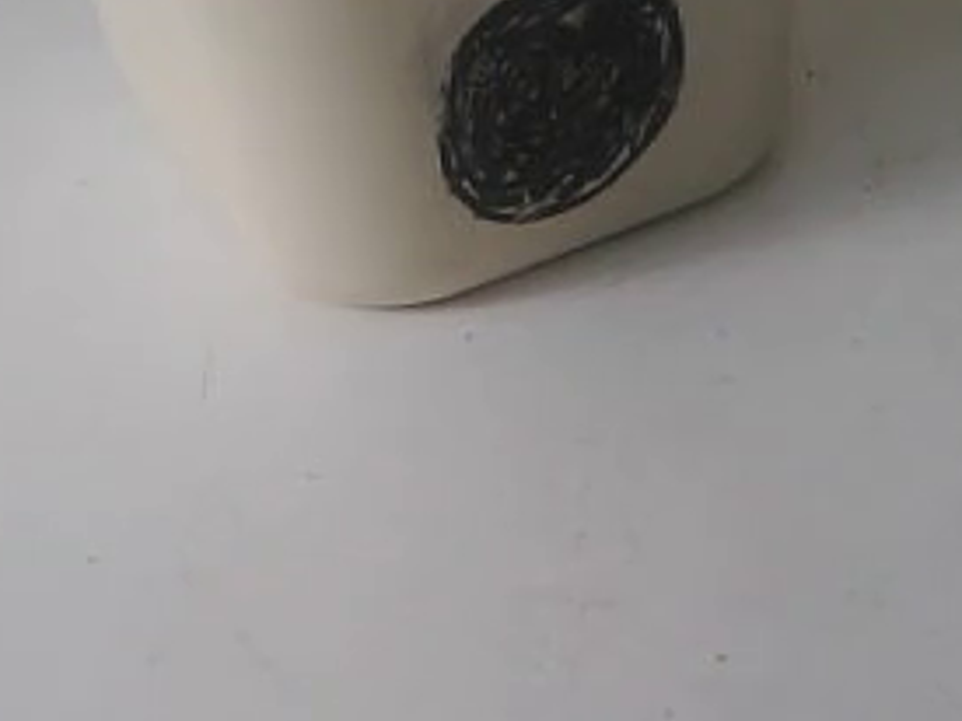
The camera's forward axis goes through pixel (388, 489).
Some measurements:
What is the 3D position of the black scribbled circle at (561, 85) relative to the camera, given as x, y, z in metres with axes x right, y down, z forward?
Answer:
(0.043, -0.101, 0.430)
